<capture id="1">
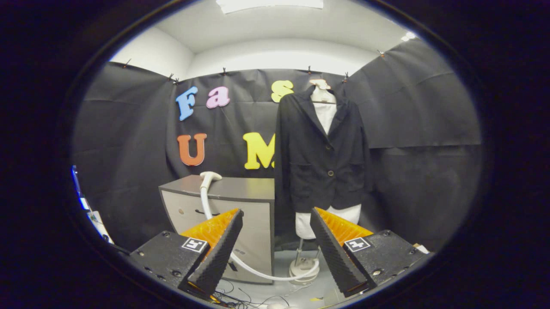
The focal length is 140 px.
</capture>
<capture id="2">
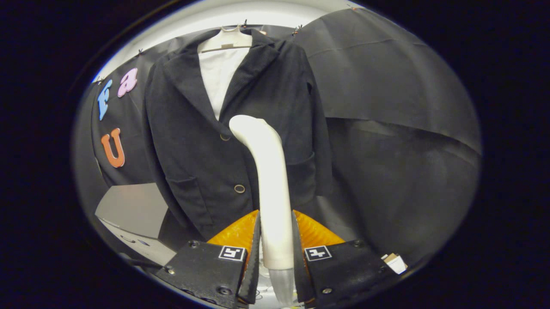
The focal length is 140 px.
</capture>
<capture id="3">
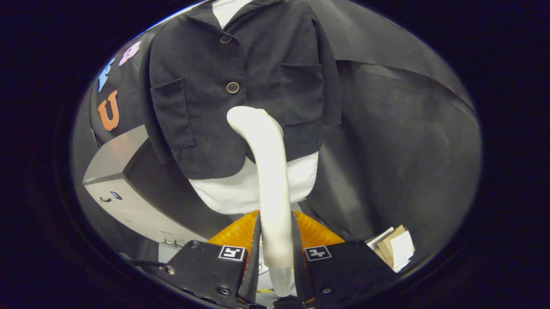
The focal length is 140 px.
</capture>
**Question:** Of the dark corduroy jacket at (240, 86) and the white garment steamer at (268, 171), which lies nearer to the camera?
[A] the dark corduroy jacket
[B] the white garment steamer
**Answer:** B

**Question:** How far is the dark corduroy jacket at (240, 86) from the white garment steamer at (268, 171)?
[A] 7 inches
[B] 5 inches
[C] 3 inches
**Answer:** A

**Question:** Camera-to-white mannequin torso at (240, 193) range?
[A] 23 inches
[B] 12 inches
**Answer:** B

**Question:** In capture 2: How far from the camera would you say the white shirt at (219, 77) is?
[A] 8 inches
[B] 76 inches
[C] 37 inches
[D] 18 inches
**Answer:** A

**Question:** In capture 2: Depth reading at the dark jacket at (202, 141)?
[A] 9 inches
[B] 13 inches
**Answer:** A

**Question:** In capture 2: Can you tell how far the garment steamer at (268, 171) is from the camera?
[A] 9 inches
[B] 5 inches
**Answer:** B

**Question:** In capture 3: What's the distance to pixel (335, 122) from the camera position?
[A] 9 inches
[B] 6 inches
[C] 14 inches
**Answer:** C

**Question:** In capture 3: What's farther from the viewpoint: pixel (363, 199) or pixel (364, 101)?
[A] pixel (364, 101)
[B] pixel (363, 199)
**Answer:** B

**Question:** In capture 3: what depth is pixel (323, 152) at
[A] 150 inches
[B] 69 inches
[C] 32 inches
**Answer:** C

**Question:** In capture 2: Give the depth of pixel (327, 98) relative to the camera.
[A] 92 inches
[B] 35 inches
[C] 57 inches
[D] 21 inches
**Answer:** D

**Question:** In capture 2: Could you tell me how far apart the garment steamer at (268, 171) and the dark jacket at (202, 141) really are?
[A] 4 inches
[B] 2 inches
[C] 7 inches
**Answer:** C

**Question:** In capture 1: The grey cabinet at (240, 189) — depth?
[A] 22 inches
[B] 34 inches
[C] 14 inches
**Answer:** A

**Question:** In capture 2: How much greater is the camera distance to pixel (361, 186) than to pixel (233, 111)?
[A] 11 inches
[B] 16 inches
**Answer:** A

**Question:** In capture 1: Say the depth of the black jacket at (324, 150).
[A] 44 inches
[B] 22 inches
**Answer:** B

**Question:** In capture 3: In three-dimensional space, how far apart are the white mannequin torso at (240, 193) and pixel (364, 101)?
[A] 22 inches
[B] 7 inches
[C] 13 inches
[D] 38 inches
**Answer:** A

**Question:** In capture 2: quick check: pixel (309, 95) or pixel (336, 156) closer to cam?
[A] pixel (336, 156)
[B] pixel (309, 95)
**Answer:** B

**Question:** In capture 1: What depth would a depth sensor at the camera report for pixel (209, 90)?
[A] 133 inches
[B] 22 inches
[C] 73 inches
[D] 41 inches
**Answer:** D

